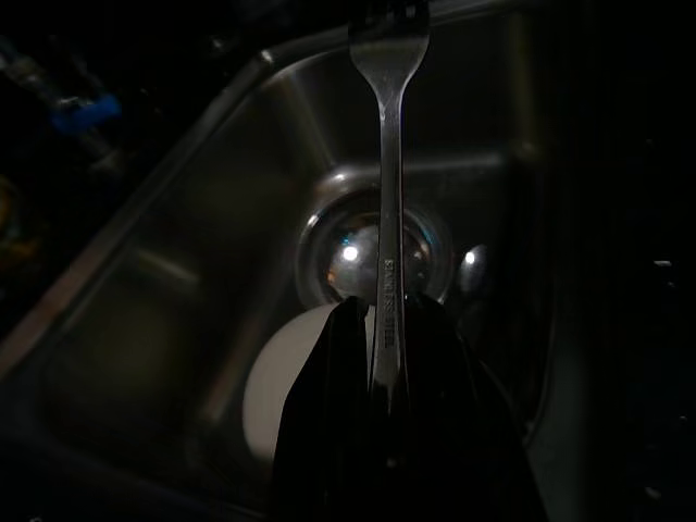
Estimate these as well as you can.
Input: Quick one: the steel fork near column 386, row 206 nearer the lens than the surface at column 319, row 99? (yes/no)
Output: Yes
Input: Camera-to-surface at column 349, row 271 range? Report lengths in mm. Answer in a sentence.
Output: The range from the camera to the surface at column 349, row 271 is 457 millimetres.
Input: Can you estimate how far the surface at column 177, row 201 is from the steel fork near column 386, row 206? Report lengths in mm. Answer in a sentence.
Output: Measured point to point, the steel fork near column 386, row 206 and the surface at column 177, row 201 are 356 millimetres apart.
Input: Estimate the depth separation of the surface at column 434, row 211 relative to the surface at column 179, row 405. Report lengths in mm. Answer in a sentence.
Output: The surface at column 434, row 211 is farther from the camera than the surface at column 179, row 405 by 82 millimetres.
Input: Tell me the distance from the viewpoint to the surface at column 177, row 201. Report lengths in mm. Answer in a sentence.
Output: The surface at column 177, row 201 is at a depth of 424 millimetres.
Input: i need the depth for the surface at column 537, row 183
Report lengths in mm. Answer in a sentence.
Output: The picture puts the surface at column 537, row 183 at a depth of 444 millimetres.
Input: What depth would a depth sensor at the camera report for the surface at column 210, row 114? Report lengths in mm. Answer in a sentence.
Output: The distance from the camera to the surface at column 210, row 114 comes out to 474 millimetres.
